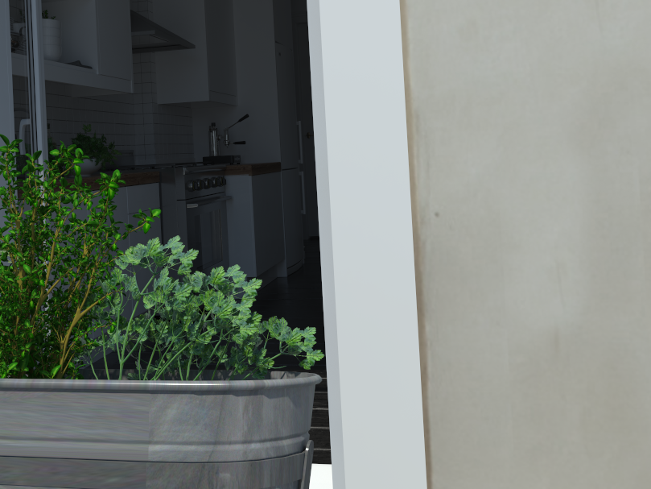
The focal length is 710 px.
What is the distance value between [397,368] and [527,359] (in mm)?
282

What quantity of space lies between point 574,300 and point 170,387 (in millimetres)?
1075

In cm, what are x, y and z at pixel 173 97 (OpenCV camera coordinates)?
(-106, -101, 481)

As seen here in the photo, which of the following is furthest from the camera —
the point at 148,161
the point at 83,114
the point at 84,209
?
the point at 148,161

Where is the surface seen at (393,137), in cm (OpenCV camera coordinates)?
(15, -23, 152)

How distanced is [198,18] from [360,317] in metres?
3.67

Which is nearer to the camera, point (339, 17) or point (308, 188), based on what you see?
point (339, 17)

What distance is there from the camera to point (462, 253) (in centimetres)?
143

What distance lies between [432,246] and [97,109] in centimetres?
340

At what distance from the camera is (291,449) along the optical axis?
0.55 metres

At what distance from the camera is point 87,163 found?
349cm

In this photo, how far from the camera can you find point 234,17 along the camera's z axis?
5.30 meters

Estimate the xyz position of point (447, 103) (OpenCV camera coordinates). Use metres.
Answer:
(0.24, -0.28, 1.40)

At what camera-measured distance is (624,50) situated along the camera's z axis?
1.32m

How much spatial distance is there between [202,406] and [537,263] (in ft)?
3.38

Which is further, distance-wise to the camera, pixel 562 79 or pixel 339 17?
pixel 339 17

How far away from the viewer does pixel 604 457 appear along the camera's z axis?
4.72 feet

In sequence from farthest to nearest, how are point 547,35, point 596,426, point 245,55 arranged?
point 245,55, point 596,426, point 547,35

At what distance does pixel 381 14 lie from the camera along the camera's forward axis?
4.87ft

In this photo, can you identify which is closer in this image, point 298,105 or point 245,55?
point 245,55

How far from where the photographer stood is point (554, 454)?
1456 mm

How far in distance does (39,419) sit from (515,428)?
3.67 ft

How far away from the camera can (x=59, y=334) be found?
66 cm
